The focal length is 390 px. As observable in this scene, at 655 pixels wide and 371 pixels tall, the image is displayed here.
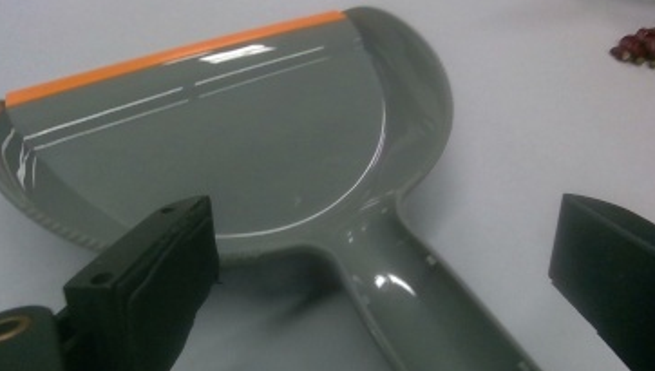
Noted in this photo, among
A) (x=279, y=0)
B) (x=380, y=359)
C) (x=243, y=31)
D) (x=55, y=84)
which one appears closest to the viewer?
(x=380, y=359)

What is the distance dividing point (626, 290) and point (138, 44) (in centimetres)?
23.6

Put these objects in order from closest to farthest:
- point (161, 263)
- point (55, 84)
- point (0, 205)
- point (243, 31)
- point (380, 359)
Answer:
point (161, 263) < point (380, 359) < point (0, 205) < point (55, 84) < point (243, 31)

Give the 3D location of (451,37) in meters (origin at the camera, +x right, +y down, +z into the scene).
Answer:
(0.077, -0.091, 0.239)

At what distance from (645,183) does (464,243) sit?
0.332 ft

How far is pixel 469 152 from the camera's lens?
18.2cm

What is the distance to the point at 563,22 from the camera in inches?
10.12

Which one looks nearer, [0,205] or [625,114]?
[0,205]

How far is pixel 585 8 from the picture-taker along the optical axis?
27.1 cm

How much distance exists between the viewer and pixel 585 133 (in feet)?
0.64

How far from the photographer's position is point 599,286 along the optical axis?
7.5cm

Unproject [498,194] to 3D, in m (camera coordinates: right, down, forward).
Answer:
(0.075, 0.004, 0.169)

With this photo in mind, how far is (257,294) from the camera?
0.14 meters

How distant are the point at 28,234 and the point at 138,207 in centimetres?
3.7

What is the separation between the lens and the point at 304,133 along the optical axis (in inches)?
7.19

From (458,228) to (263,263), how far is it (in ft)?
0.26

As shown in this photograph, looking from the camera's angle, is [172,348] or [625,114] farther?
[625,114]

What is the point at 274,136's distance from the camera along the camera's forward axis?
180mm

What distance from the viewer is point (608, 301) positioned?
72 mm

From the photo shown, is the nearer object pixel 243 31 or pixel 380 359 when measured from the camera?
pixel 380 359

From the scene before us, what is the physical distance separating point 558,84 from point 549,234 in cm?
10.6

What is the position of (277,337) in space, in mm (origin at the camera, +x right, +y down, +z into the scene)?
(-16, 50, 128)

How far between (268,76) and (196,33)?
59 mm
